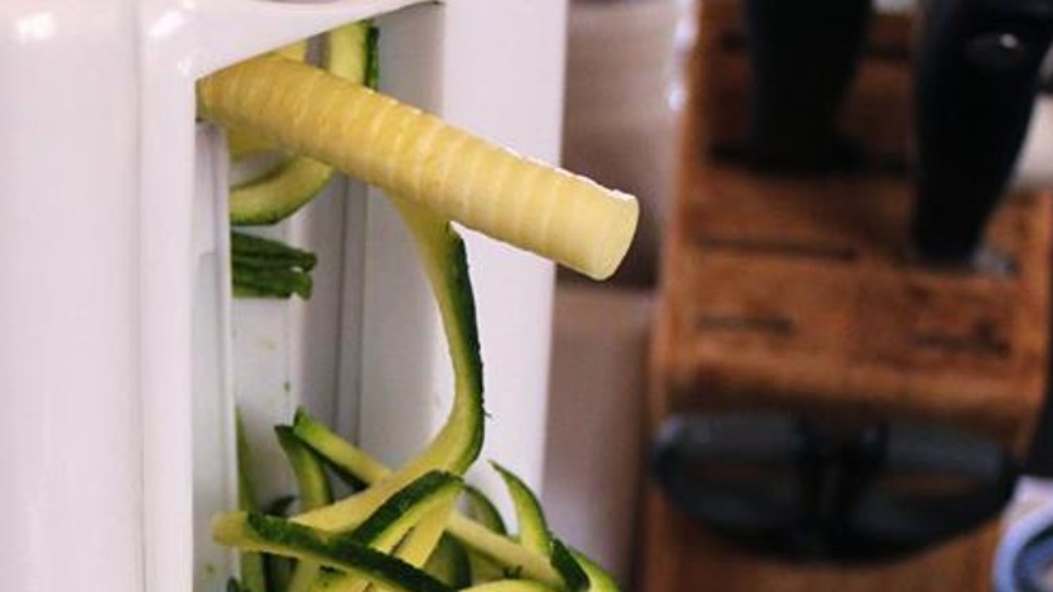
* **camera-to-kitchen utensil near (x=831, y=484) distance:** 108.8 cm
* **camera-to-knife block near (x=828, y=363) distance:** 107.2 cm
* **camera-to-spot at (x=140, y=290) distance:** 67.2 cm
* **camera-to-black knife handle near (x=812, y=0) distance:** 104.1 cm
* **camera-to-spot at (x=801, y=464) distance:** 109.3 cm
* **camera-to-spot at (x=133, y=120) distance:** 65.9 cm
